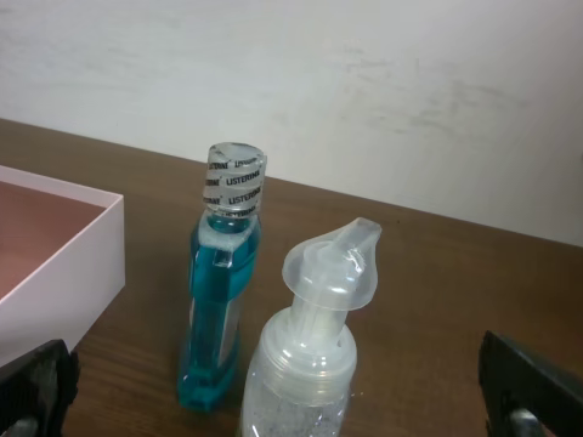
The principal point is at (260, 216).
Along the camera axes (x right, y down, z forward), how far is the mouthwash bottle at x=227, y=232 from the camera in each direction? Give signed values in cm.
(-1.7, 0.8, 20.9)
